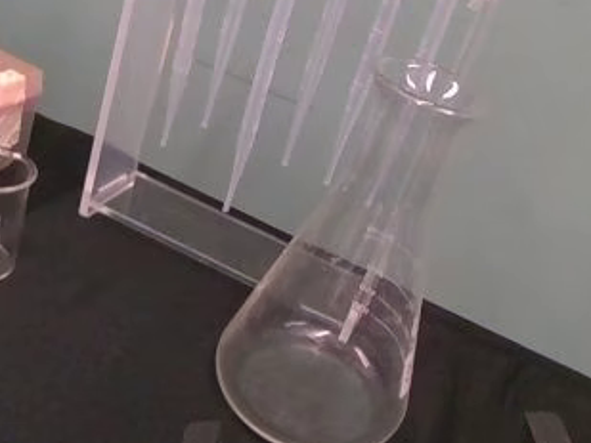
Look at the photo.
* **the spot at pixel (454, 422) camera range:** 34.6cm.
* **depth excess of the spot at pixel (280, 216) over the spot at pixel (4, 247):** 39.6cm.
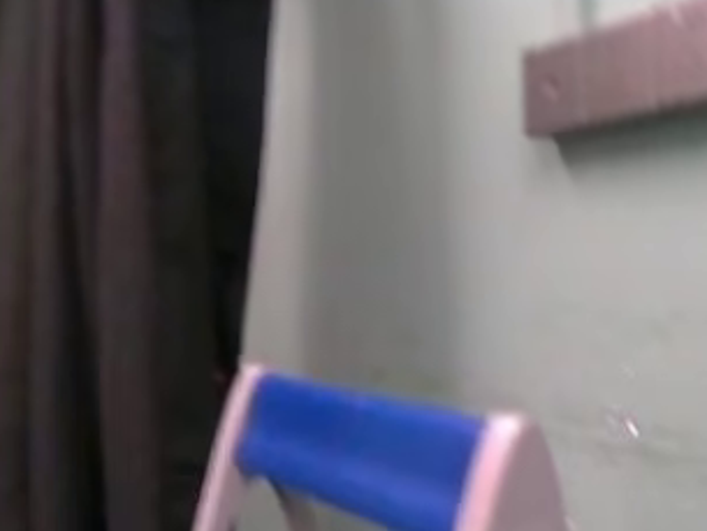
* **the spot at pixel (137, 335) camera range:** 101.3cm.
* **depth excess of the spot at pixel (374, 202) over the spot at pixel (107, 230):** 22.0cm.
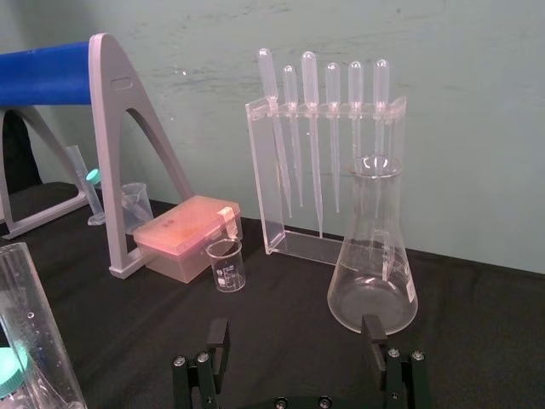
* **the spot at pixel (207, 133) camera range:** 84.8cm.
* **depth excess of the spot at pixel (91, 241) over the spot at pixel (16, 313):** 37.8cm.
